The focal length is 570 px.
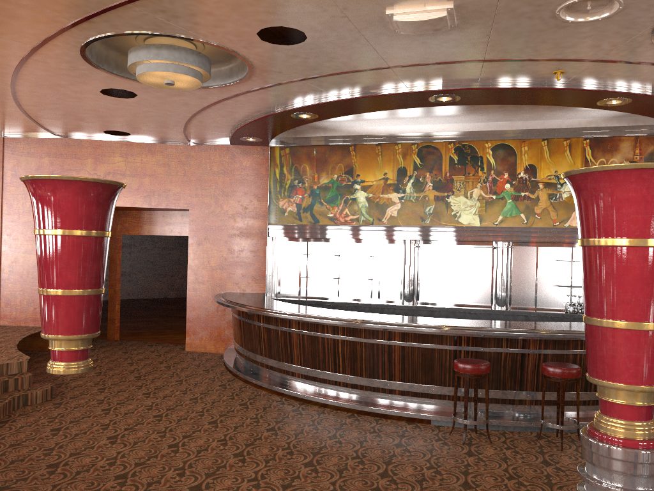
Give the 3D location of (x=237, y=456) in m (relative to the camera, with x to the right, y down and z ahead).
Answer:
(-0.77, 1.74, 4.85)

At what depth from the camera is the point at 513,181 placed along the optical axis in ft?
28.2

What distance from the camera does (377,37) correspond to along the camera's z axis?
482 centimetres

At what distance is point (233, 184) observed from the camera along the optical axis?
9612 mm

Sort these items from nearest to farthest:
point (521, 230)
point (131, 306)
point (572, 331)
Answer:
1. point (572, 331)
2. point (521, 230)
3. point (131, 306)

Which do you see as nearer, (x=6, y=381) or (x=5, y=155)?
(x=6, y=381)

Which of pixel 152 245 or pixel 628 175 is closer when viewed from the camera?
pixel 628 175

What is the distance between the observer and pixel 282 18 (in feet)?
14.7

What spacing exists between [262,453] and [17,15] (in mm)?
4148

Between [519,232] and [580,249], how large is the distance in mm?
7171

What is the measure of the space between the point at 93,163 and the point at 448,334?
6.74m

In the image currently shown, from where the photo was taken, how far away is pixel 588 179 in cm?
159

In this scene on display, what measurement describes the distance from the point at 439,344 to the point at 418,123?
414 cm

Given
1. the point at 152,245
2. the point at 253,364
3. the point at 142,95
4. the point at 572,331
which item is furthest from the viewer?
the point at 152,245

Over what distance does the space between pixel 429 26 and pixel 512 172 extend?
4710 millimetres

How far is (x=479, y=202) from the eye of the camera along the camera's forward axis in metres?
8.73

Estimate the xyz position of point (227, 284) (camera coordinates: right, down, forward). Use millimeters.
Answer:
(-1686, 533, 9612)

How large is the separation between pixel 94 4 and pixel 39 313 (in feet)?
21.9

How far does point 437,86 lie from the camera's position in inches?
241

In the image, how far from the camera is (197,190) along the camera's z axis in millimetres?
9769

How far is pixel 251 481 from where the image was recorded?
4.33m

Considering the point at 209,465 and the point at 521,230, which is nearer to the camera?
the point at 209,465

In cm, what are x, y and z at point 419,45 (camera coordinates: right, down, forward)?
(82, -183, 498)
